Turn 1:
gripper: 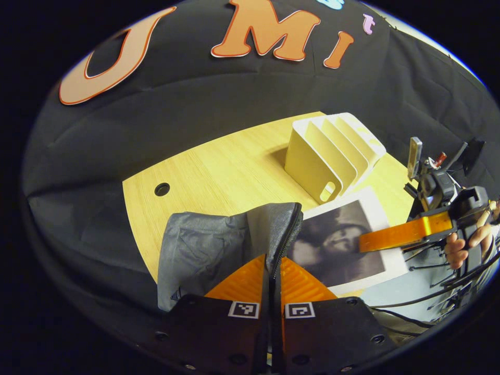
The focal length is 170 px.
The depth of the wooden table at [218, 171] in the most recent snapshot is 56 cm.
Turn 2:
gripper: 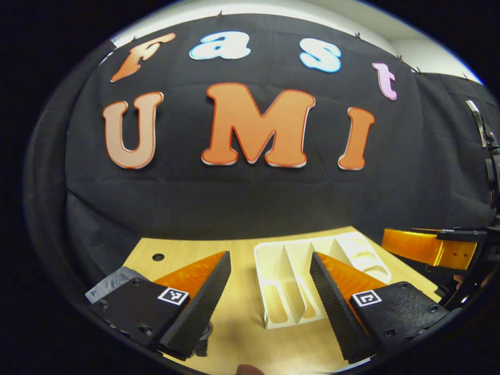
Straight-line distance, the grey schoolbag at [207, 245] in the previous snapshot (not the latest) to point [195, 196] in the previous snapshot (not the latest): 19 cm.
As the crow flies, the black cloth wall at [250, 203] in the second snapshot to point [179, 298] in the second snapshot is 62 cm.
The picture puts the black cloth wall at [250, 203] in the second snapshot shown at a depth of 68 cm.
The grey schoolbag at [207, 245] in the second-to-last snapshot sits 35 cm from the camera.
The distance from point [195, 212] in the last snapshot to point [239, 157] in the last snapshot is 31 cm.
